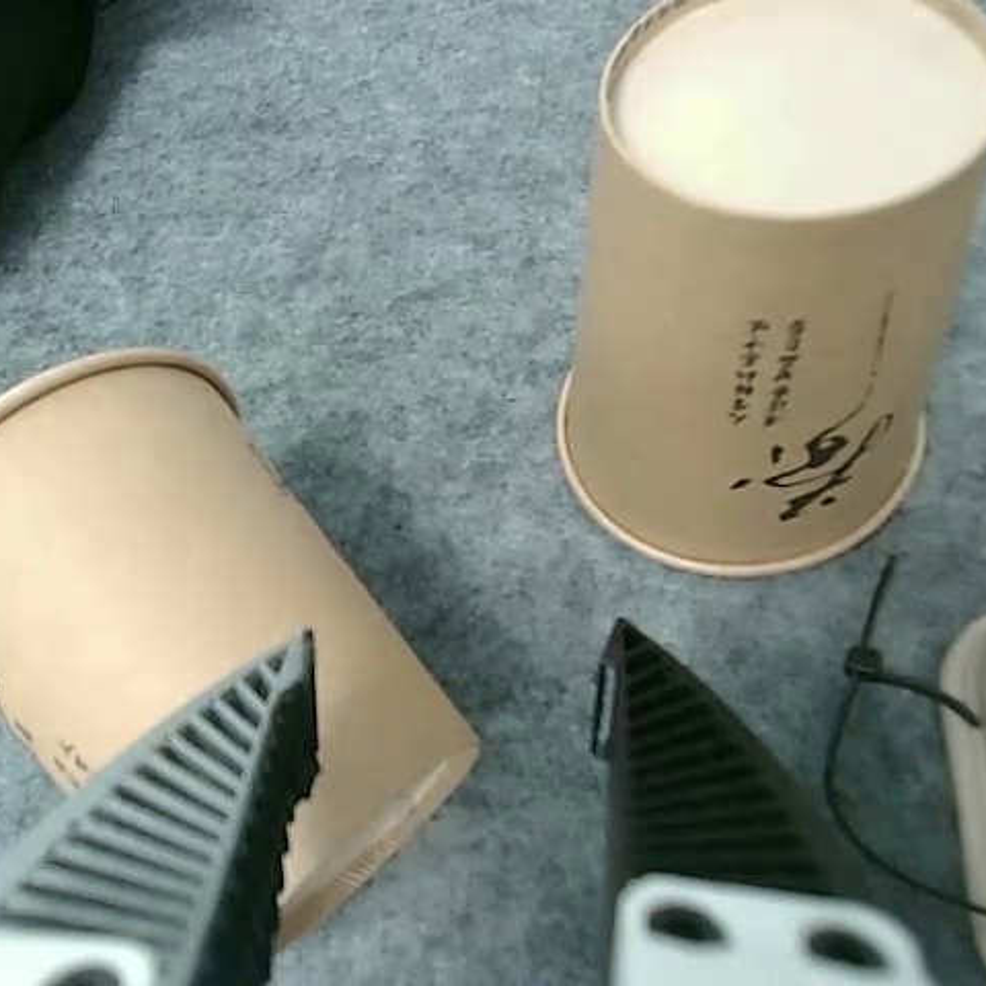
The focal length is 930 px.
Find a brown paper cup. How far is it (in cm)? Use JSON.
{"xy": [95, 545], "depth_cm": 15.5}
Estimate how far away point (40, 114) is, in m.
0.319
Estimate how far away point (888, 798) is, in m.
0.177
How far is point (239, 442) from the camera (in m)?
0.181
